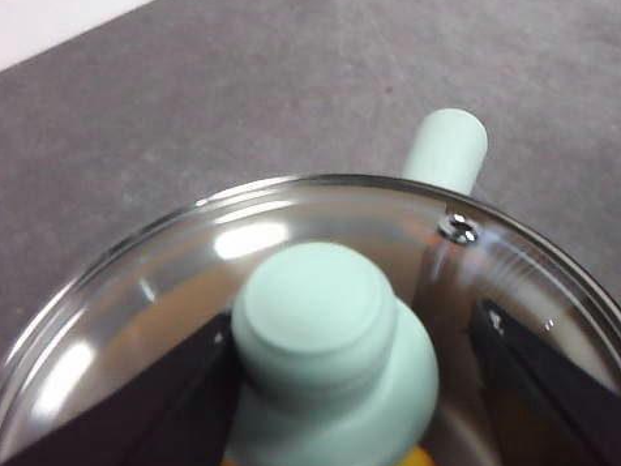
Sideways, where's the lid at [325, 298] compared to the fingertips? Answer: Left: 0.6 cm
vertical gripper-frame offset to the lid at [325, 298]? Answer: Up: 1.5 cm
